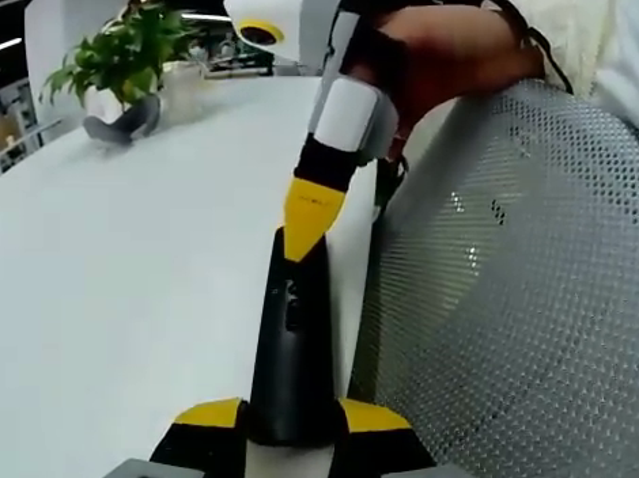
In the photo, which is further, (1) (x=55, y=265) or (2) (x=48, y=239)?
(2) (x=48, y=239)

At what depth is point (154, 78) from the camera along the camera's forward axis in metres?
0.47

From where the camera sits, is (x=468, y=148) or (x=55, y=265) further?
(x=55, y=265)

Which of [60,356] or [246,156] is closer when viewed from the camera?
[60,356]

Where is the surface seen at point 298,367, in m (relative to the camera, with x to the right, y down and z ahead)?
(-0.009, 0.057, 0.118)

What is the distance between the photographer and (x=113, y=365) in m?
0.12

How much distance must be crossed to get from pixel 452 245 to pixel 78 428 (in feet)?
0.76

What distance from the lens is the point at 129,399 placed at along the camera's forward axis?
0.361 ft

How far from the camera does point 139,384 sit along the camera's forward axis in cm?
11.8

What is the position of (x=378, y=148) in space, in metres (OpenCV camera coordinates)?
(0.029, -0.044, 0.134)

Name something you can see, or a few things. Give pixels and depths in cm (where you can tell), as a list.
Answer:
- white table (76,288): 16.7 cm
- grey mesh chair (552,314)
- potted plant (123,64): 41.4 cm
- black remote control (290,342): 12.6 cm

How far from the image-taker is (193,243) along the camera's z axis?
0.22 metres

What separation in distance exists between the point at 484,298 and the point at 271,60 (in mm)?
1843

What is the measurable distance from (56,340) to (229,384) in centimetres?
13.7

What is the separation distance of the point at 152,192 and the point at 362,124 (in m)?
0.27

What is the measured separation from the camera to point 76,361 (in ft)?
0.39

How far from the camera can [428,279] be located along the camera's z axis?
153mm

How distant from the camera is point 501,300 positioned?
0.10 metres
